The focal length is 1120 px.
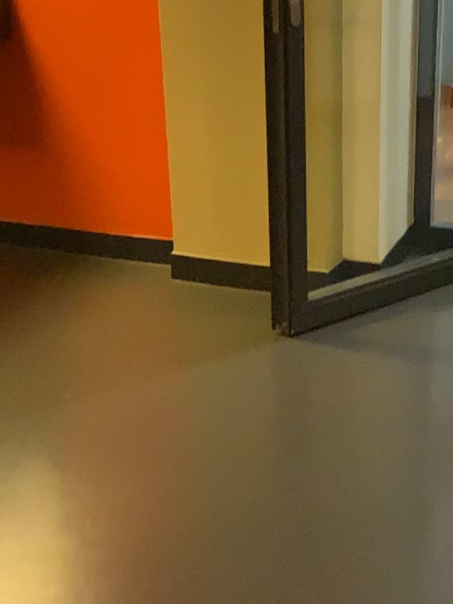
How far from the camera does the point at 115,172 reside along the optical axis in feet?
12.8

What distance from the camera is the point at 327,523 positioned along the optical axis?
242 centimetres

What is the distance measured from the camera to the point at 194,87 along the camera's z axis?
11.6ft

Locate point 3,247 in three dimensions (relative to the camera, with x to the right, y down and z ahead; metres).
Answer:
(-0.80, -0.20, 4.09)

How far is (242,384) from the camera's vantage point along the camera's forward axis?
3.05m

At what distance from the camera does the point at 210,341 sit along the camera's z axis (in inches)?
130

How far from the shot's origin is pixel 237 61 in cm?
337

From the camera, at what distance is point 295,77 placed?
305 centimetres

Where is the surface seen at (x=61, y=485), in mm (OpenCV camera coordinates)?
(-375, 419, 2605)

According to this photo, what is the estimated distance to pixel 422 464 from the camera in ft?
8.61

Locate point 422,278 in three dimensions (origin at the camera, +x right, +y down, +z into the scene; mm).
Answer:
(636, -76, 3620)

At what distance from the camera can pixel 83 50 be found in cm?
375
